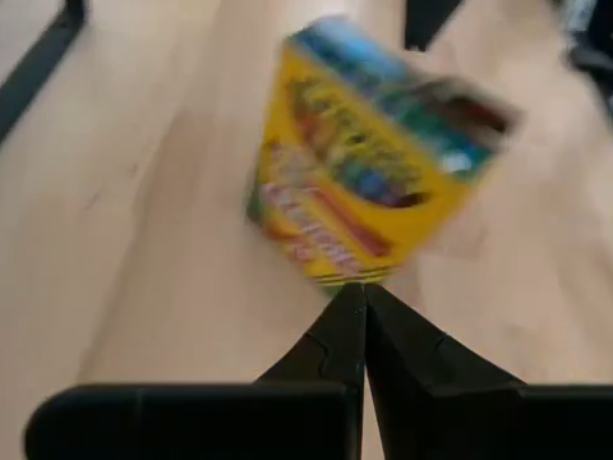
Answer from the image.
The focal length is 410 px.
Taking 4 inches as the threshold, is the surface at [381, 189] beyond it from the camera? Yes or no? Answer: Yes.
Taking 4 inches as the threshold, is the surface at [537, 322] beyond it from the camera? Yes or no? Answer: Yes.
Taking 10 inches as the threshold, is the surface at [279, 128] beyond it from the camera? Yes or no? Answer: No.
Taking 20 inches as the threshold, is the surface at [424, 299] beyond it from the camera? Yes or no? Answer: No.
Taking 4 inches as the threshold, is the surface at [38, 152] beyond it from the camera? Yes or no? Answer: Yes.
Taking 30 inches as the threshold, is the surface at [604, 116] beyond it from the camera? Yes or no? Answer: No.
